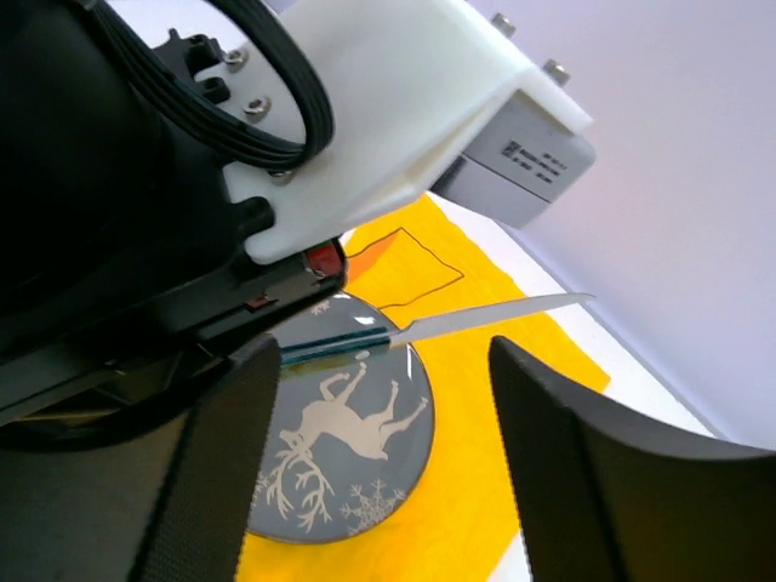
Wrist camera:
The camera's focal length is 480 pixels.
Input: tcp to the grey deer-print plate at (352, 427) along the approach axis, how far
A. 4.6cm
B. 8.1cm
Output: B
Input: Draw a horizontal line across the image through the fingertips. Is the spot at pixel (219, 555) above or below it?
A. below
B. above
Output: A
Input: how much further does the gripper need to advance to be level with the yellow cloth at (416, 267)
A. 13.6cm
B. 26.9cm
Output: B
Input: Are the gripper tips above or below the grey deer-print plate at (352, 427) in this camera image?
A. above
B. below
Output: A
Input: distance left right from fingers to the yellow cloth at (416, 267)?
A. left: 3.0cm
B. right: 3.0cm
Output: B
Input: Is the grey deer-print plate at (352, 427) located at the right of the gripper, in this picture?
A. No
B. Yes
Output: A
